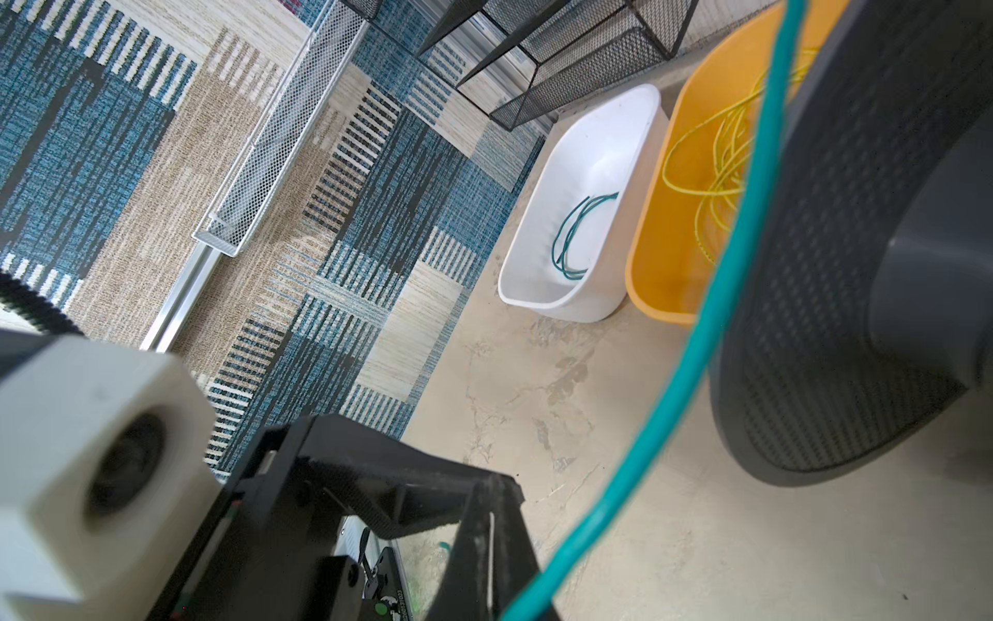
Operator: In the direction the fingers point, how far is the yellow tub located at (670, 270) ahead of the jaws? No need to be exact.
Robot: Still 21cm.
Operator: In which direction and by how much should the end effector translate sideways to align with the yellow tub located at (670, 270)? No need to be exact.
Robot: That's 15cm to the right.
